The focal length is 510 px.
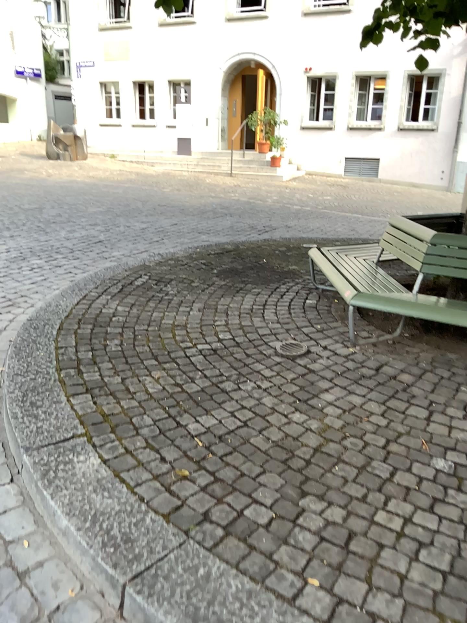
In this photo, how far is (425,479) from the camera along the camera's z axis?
2.12 m

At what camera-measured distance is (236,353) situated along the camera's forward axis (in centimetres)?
327

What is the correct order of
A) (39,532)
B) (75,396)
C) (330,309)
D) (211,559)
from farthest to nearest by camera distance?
(330,309) → (75,396) → (39,532) → (211,559)

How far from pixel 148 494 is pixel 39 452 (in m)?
0.55

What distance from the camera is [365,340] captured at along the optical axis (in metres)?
3.46

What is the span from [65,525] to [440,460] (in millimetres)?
1557

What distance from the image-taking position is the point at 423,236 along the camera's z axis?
11.4 ft

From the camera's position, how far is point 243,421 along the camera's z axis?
98.5 inches

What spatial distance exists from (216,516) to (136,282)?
9.91ft

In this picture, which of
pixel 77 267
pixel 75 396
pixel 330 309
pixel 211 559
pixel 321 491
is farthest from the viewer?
pixel 77 267

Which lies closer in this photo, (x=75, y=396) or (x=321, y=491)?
(x=321, y=491)

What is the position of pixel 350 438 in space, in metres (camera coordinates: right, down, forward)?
(0.53, 0.59, 2.37)

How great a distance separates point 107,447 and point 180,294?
7.45 feet

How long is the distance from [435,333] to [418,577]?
2.33 meters

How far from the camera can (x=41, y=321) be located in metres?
3.56

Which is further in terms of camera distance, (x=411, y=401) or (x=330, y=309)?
(x=330, y=309)

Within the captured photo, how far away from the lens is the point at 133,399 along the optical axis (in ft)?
8.63

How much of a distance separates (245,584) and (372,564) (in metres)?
0.43

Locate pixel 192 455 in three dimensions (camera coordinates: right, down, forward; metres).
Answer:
(-0.18, 0.62, 2.20)

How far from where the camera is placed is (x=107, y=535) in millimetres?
1737

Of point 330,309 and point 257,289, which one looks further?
point 257,289

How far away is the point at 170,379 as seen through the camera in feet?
9.45

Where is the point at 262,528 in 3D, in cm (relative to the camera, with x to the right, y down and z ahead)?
(10, 77, 181)
